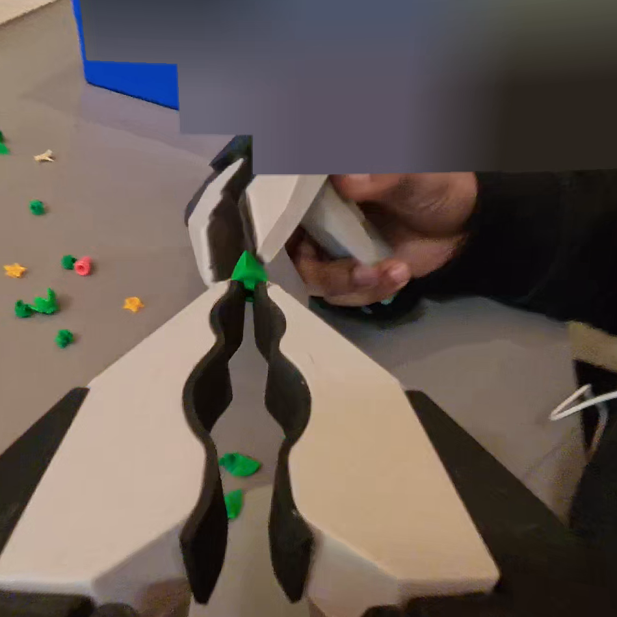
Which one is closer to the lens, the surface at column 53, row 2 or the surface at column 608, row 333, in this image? the surface at column 608, row 333
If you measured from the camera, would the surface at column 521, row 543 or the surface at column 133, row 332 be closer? the surface at column 521, row 543
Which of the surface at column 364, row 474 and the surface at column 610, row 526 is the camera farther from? the surface at column 610, row 526
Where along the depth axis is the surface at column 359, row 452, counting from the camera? 0.082 m
